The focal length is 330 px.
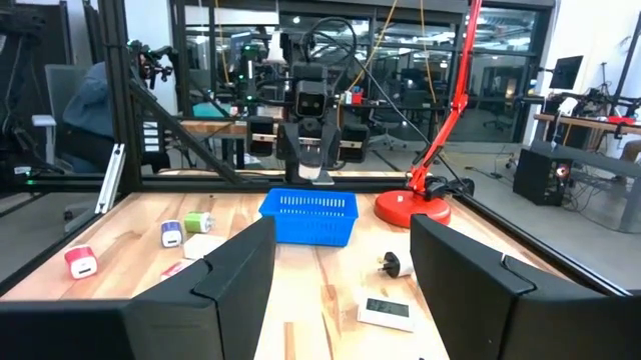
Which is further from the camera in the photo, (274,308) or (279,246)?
(279,246)

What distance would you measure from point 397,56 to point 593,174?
8.903ft

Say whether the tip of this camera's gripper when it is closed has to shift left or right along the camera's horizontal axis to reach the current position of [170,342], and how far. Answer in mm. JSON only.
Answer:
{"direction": "left", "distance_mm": 31}

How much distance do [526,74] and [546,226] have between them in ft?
10.711

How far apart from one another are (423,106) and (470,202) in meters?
4.176

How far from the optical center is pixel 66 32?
2.888m

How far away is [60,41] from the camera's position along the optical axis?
2.869m

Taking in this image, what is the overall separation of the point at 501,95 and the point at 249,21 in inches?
149.86

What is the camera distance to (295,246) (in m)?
0.514

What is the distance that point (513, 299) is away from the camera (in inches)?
2.33

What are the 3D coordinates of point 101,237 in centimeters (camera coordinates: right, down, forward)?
(-34.2, 9.6, 50.9)

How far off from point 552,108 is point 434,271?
13.212ft

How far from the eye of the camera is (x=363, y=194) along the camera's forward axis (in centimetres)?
75.6

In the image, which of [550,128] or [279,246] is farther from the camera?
[550,128]

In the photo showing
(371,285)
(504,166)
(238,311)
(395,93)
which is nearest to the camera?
(238,311)

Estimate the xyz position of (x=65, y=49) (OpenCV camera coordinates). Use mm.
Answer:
(-2267, -1143, 2888)

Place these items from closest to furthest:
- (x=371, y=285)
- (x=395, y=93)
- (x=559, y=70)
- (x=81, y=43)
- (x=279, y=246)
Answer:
(x=371, y=285) → (x=279, y=246) → (x=81, y=43) → (x=559, y=70) → (x=395, y=93)

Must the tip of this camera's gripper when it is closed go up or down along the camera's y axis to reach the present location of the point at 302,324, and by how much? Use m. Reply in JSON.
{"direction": "down", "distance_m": 0.142}

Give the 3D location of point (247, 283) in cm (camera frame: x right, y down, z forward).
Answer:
(-1.6, 2.5, 7.5)

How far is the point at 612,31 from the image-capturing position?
3580 millimetres

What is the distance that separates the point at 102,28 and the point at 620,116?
4003 millimetres

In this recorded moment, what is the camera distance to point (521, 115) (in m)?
4.909

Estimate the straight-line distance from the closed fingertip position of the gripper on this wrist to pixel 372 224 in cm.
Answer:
51.0

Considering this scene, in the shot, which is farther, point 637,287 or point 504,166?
point 504,166

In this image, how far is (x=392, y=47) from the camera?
14.910 feet

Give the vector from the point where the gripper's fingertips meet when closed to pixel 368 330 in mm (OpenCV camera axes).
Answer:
(42, 145, 237)

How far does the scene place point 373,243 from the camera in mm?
533
